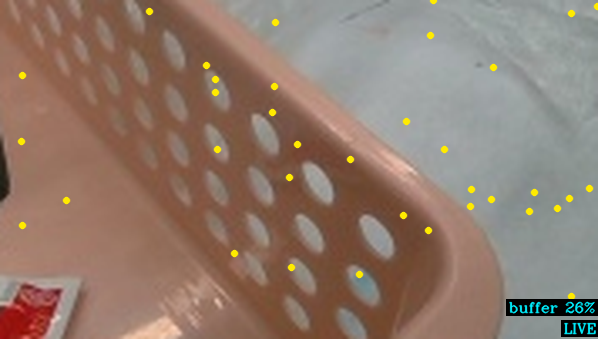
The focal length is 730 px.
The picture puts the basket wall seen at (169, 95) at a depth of 0.166 meters.
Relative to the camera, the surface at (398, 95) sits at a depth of 0.237 meters.
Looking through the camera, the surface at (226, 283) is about 0.193 meters away.
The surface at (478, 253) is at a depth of 0.111 meters.
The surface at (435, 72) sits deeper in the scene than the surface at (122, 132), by 0.041 meters.
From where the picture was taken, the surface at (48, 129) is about 0.224 meters away.
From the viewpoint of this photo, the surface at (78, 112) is 0.224 meters away.
